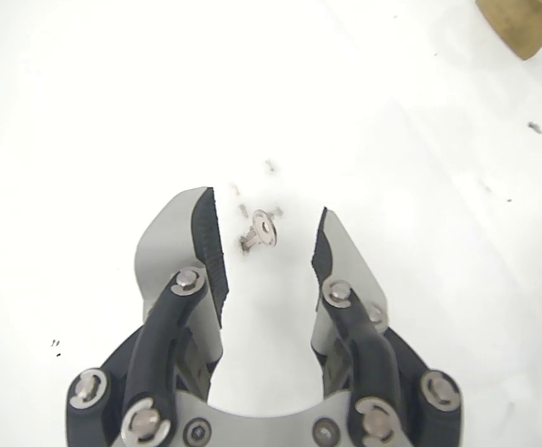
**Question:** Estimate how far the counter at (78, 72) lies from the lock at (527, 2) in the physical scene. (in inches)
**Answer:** Somewhere around 10.8 inches.

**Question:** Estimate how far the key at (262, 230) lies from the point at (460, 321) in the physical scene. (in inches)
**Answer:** Somewhere around 4.2 inches.

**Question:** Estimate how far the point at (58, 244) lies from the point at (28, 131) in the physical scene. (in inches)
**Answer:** Somewhere around 3.7 inches.

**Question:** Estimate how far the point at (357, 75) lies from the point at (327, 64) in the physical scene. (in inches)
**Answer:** Somewhere around 0.7 inches.

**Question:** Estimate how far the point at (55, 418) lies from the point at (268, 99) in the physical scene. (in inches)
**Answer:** Somewhere around 9.2 inches.

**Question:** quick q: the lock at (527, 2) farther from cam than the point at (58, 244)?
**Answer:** nope

